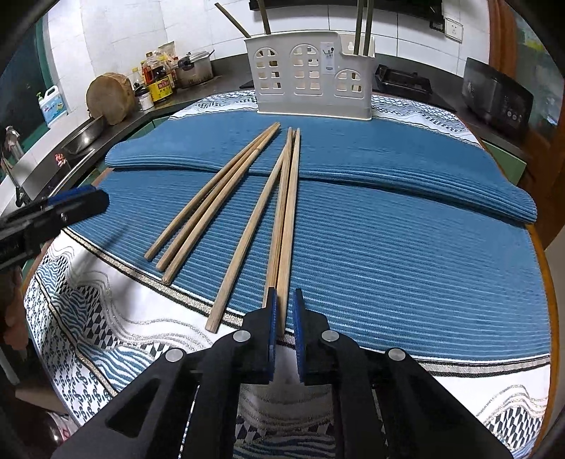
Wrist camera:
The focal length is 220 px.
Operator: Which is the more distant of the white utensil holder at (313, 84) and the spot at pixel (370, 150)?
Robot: white utensil holder at (313, 84)
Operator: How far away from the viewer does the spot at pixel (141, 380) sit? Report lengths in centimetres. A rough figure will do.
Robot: 5
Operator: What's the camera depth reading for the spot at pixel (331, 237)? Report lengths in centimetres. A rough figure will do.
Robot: 16
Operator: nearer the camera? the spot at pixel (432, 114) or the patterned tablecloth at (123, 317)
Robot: patterned tablecloth at (123, 317)
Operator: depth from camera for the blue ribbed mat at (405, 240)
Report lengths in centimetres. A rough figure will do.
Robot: 15
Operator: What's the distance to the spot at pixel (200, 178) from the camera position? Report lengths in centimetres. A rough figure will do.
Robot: 24
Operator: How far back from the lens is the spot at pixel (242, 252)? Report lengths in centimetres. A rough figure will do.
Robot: 16
